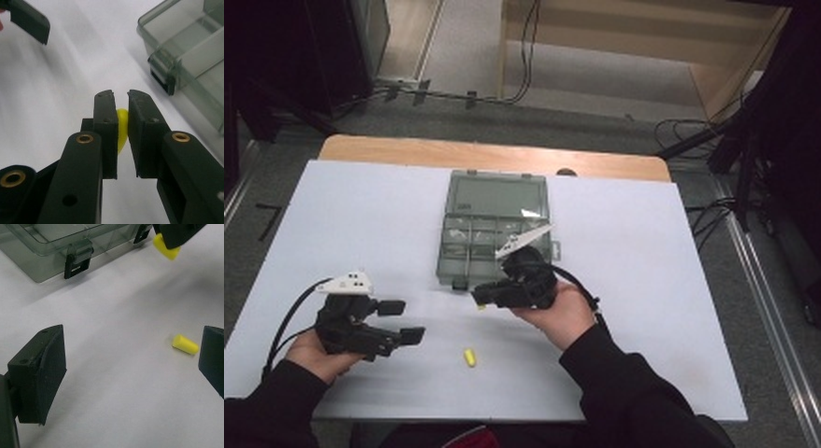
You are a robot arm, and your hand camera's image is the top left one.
(1) What is the range offset of the surface at (210, 27) behind the surface at (197, 122) (m)?
Solution: 0.025 m.
(2) farther from camera: the surface at (169, 80) or the surface at (109, 30)?
Solution: The surface at (109, 30).
(3) Find the distance between the surface at (210, 27) and the surface at (169, 80). In m, please.
Solution: 0.077 m.
(4) Out of the surface at (86, 104) and the surface at (115, 127), which is closer in?
Solution: The surface at (115, 127).
(5) please estimate depth for the surface at (50, 36)
In m, please.
Solution: 0.242 m.
(6) How far is the surface at (50, 36) from the surface at (86, 104) (m)?
Solution: 0.109 m.
